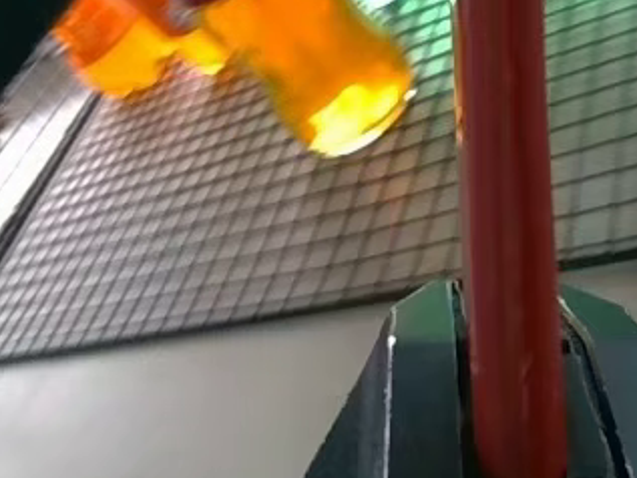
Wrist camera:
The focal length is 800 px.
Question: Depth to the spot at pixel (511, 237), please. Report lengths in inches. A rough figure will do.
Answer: 2in

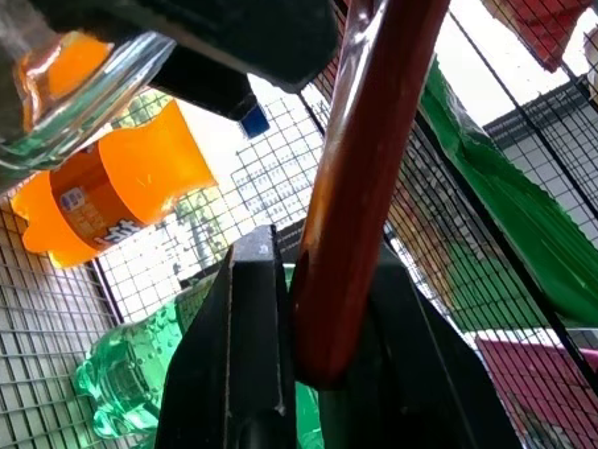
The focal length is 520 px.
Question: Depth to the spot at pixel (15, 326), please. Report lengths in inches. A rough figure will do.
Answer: 13in

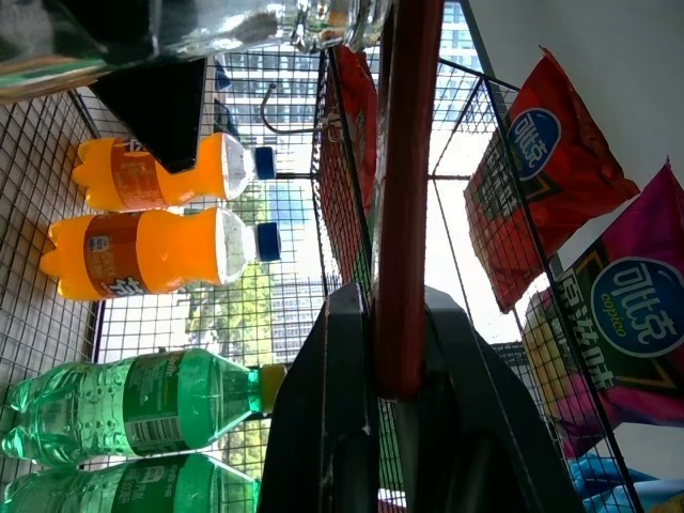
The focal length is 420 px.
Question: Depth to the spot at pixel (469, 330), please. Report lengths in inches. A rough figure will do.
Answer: 3in

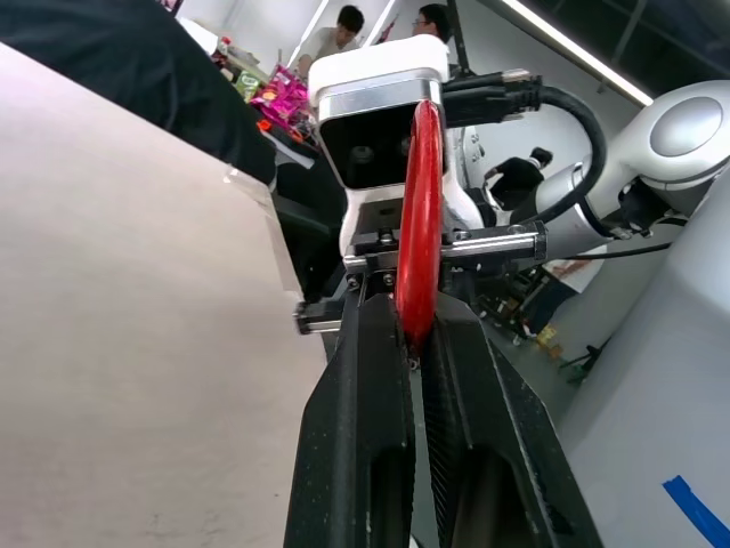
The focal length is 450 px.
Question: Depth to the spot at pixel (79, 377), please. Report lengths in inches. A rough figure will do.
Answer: 8in

